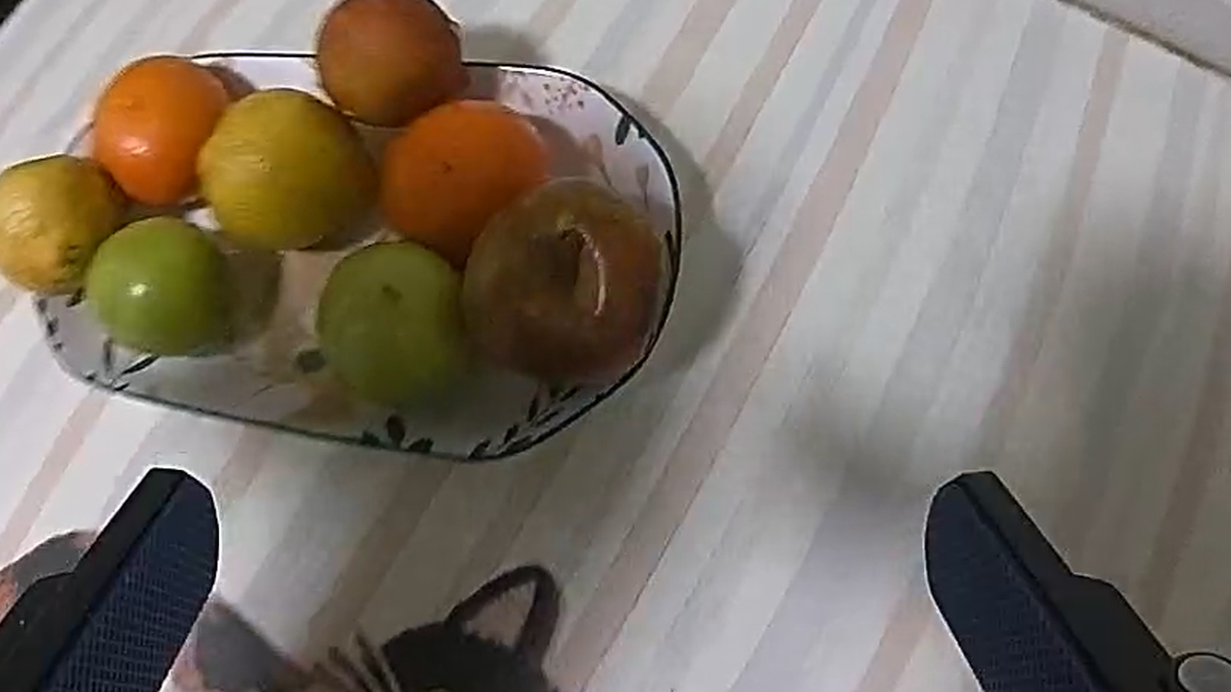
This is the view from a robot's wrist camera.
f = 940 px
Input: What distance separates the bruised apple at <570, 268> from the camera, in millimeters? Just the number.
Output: 277
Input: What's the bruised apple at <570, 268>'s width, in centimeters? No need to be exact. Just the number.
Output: 6
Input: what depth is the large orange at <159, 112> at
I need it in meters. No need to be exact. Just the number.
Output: 0.35
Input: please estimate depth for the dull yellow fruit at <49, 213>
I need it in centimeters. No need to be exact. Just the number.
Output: 32
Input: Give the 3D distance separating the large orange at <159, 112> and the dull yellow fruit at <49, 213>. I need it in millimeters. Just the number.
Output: 61
